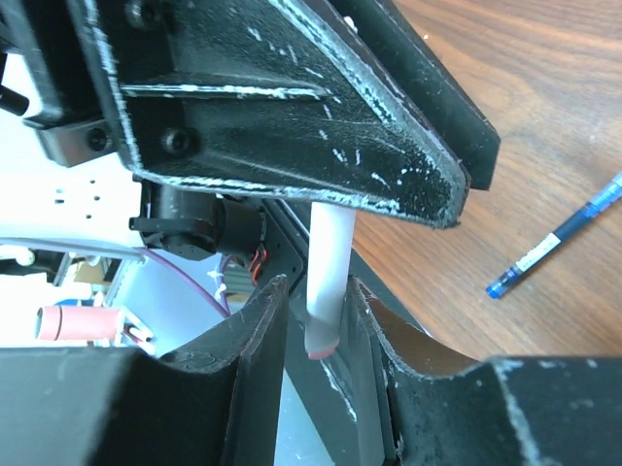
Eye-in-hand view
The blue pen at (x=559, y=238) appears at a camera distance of 24 centimetres.
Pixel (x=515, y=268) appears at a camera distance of 26 centimetres.
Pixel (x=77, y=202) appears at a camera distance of 34 centimetres.
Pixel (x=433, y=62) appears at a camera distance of 8 centimetres.
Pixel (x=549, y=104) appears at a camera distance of 27 centimetres.
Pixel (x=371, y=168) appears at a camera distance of 8 centimetres.
